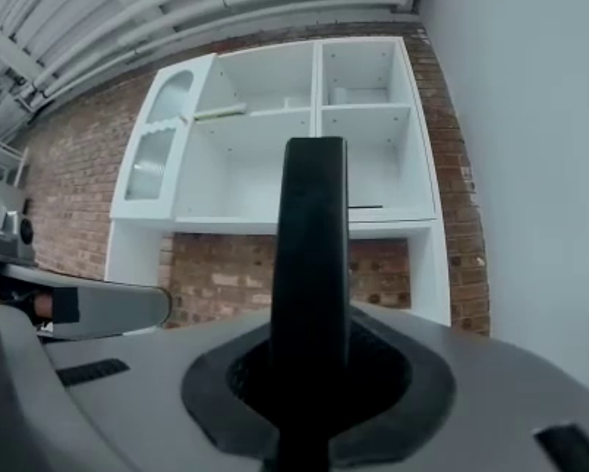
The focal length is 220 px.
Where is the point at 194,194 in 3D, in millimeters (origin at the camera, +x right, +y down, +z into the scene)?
(-320, -122, 677)

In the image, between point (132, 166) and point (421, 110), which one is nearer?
point (421, 110)

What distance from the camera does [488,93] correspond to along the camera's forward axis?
1.588 ft

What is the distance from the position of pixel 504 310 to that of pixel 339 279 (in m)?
0.877

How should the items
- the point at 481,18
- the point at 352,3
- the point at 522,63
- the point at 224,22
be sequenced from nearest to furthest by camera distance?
the point at 522,63 < the point at 481,18 < the point at 352,3 < the point at 224,22

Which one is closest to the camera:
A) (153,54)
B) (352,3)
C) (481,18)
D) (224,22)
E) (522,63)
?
(522,63)

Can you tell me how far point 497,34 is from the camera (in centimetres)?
33.2

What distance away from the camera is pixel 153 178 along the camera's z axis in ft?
2.088

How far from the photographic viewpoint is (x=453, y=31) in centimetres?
55.2

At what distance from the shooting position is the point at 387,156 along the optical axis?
2.328 feet

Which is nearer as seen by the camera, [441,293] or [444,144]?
[441,293]

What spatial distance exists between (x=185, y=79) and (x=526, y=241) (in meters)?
1.286

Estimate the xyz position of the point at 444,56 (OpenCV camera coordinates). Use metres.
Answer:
(0.728, -0.862, 0.695)

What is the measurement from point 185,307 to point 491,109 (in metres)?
1.413

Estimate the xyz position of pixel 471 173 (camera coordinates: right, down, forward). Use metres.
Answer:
(0.720, -0.227, 0.703)

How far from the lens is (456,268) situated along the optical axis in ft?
2.273

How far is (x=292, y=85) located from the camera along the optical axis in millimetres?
793

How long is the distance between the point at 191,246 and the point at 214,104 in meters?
0.585

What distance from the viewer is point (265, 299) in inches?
33.03

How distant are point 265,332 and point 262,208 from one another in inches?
28.80

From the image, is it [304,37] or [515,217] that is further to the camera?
[304,37]

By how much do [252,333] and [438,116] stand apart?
1.088 metres

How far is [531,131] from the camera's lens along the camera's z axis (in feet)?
1.155
